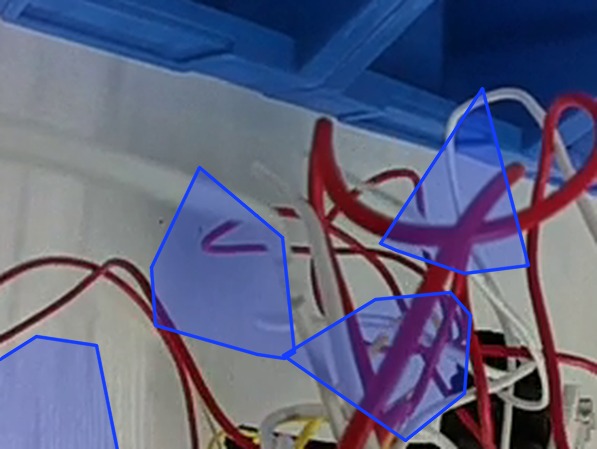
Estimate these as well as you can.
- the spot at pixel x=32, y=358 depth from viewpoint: 25.3 centimetres
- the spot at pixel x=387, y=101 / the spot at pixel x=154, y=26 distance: 10.9 centimetres
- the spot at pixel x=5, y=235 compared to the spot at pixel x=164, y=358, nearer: The spot at pixel x=5, y=235
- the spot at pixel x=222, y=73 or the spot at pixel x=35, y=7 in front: The spot at pixel x=35, y=7
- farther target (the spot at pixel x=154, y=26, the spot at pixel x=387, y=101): The spot at pixel x=387, y=101
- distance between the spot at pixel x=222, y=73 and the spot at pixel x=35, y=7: 7.9 centimetres
